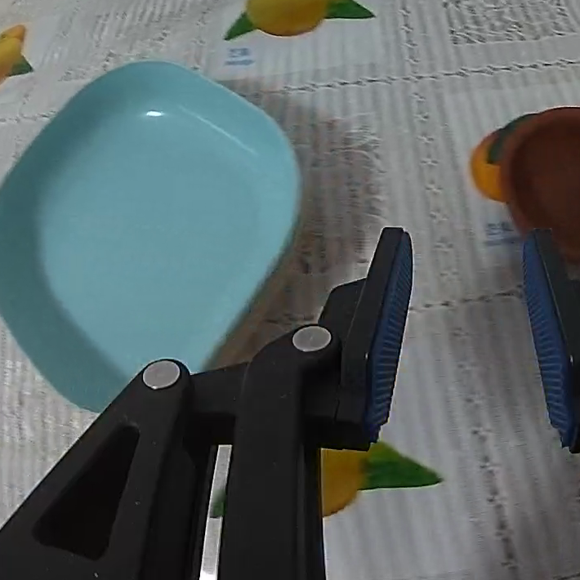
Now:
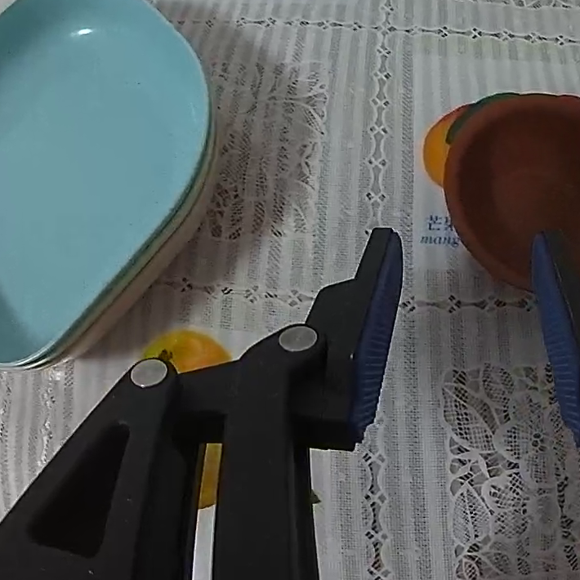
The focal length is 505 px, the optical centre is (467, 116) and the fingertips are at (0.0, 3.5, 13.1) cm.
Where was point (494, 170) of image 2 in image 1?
[533, 178]
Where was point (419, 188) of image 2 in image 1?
[474, 203]
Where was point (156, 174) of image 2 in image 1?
[246, 229]
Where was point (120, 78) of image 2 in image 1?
[194, 151]
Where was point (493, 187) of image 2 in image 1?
[536, 191]
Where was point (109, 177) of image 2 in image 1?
[200, 239]
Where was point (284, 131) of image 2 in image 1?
[350, 176]
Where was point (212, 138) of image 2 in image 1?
[301, 190]
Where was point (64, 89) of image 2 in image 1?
[139, 168]
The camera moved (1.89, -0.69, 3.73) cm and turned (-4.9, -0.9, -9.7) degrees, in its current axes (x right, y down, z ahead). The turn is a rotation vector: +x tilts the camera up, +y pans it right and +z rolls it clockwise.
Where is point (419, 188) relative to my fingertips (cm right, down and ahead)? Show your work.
Same point in image 1: (474, 203)
Lens distortion: small
Without the rotation = (474, 203) rotated by (4.9, 0.9, 9.7) degrees = (471, 160)
Parallax in x = 471 - 419 = 52 px
Pixels from centre = 471 - 467 = 4 px
Depth = (focal length × move right - pixels from centre × move ahead) / parallax = (505 × 1.89 - 4 × 3.73) / 52 = (954.45 - 14.92) / 52 = 939.53 / 52 = 18.1 cm
Right of the camera = (x - centre x) × depth / focal length = (419 - 467) × 18.1 / 505 = -1.7 cm
Down from the camera = (y - centre y) × depth / focal length = (188 - 116) × 18.1 / 505 = 2.6 cm
From the fingertips = (right, down, depth) - fingertips = (-1.7, 2.6, 18.1) - (0.0, 3.5, 13.1) = (-1.7, -0.9, 5.0) cm
Between the fingers? no
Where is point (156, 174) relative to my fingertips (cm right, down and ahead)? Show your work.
Same point in image 1: (246, 229)
Lens distortion: too large to triangulate
Depth by eye ≈ 15.4 cm
Right of the camera ≈ -11.0 cm
Down from the camera ≈ 2.1 cm
From the fingertips = (right, down, depth) - fingertips = (-11.0, 2.1, 15.4) - (0.0, 3.5, 13.1) = (-11.0, -1.4, 2.3) cm
Between the fingers? no
